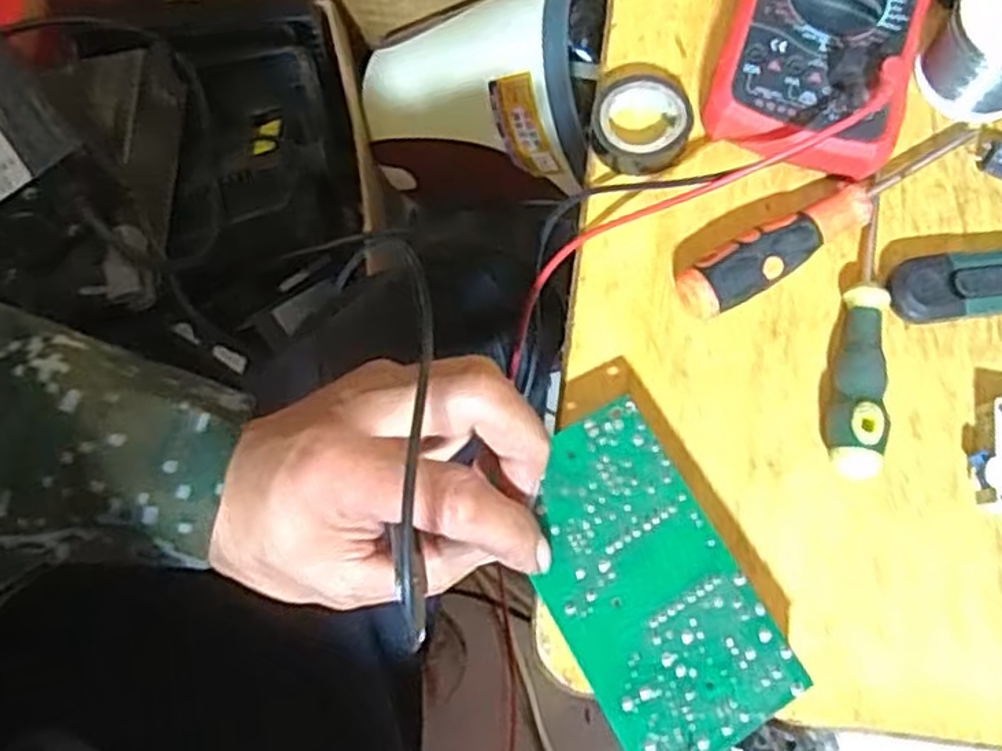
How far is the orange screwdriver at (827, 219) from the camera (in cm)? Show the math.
Edge pixels: (680, 302), (980, 130)
Physical span parallel to the image plane ≈ 15.7 cm
Span in the image = √((980 - 680)² + (302 - 130)²) = 346 px
Focal length ≈ 870 px
Distance from the camera = focal length × physical span / span in the image = 870 × 15.7 / 346 = 39.5 cm
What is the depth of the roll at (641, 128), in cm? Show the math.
Edge pixels: (640, 68), (640, 175)
Physical span parallel to the image plane ≈ 5.1 cm
Span in the image = 175 - 68 = 107 px
Distance from the camera = focal length × physical span / span in the image = 870 × 5.1 / 107 = 41.5 cm
